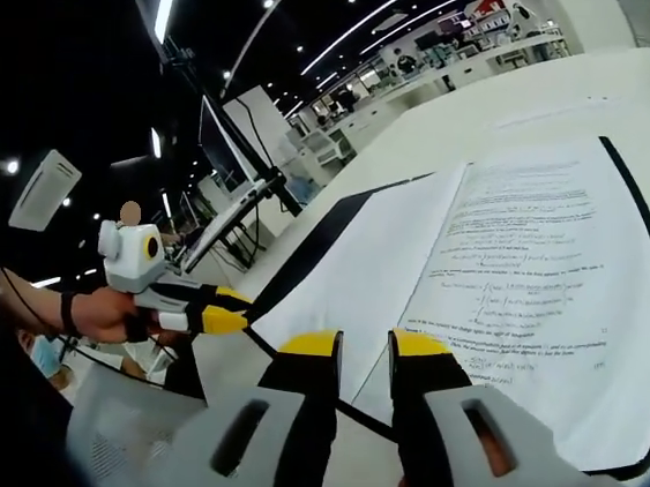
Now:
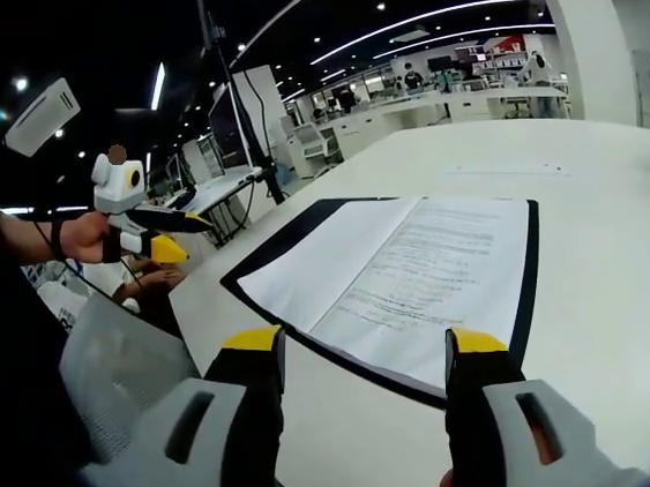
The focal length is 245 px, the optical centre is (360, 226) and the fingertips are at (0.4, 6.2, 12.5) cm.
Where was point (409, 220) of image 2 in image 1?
[462, 196]
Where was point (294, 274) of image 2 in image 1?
[325, 297]
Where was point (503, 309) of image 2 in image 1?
out of view
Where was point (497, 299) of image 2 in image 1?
[638, 285]
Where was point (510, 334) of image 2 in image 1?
out of view
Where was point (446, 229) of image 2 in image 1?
[518, 195]
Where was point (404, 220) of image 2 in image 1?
[456, 197]
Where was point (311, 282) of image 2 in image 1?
[348, 307]
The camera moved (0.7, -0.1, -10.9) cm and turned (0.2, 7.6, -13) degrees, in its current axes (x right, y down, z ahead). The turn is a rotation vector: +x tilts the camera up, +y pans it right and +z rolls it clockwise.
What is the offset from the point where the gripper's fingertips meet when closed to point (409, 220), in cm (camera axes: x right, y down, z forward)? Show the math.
Same point in image 1: (462, 196)
Lens distortion: too large to triangulate
Estimated depth: about 36.7 cm
Right of the camera: about 7.5 cm
Down from the camera: about -0.9 cm
From the fingertips = (right, down, depth) - fingertips = (7.5, -0.9, 36.7) - (0.4, 6.2, 12.5) = (7.1, -7.1, 24.2) cm
Between the fingers? no
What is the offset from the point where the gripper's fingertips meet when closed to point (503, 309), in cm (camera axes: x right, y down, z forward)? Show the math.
Same point in image 1: out of view, so can't triangulate
Estimated depth: about 18.0 cm
Right of the camera: about 12.7 cm
Down from the camera: about 7.3 cm
From the fingertips = (right, down, depth) - fingertips = (12.7, 7.3, 18.0) - (0.4, 6.2, 12.5) = (12.3, 1.1, 5.5) cm
Between the fingers? no
